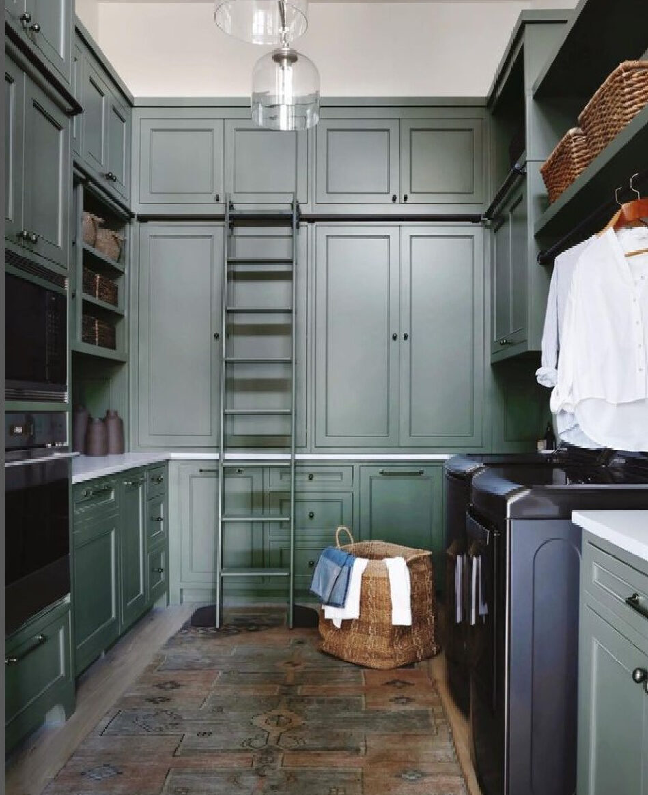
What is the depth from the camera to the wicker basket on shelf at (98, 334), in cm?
330.3
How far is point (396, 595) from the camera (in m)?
2.68
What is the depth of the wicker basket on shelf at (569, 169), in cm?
234.8
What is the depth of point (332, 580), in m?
2.77
